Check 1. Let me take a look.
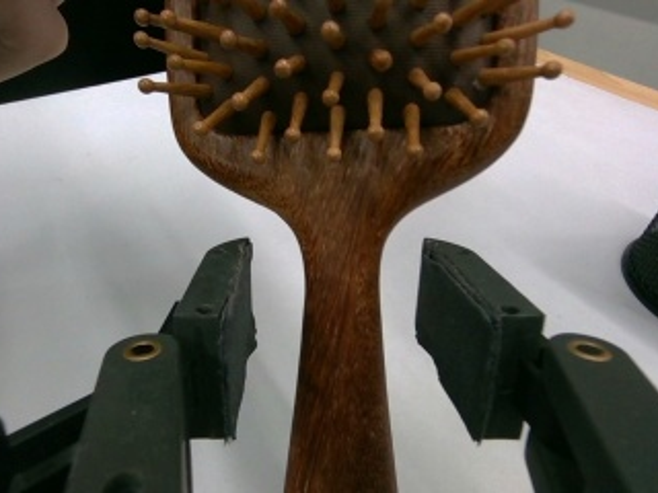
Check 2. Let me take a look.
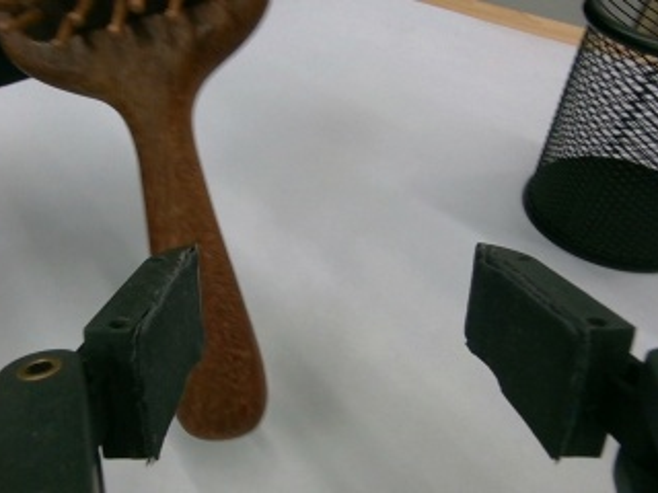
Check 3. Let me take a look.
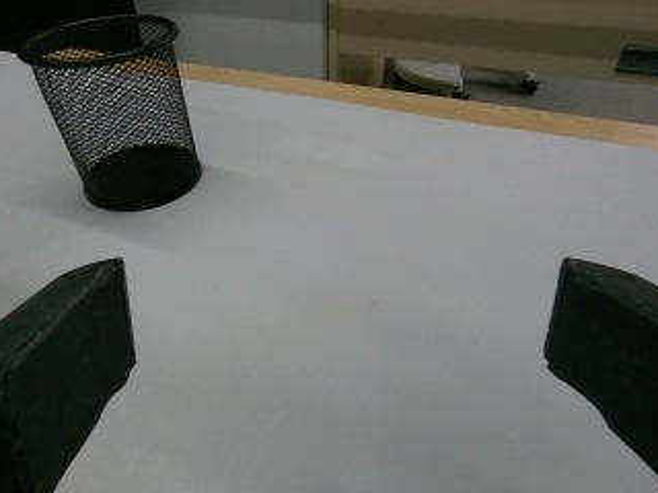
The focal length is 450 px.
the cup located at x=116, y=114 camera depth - 243 mm
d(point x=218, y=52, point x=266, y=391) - 1654 mm
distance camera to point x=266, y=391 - 185 mm
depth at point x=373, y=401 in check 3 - 183 mm
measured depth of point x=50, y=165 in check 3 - 329 mm
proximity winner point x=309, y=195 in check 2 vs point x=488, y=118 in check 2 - point x=309, y=195 in check 2
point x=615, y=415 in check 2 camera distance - 67 mm
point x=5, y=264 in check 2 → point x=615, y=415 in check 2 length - 258 mm
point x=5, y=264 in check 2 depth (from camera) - 218 mm
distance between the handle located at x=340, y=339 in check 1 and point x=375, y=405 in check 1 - 16 mm
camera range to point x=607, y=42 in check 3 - 1191 mm
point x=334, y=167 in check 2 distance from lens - 272 mm
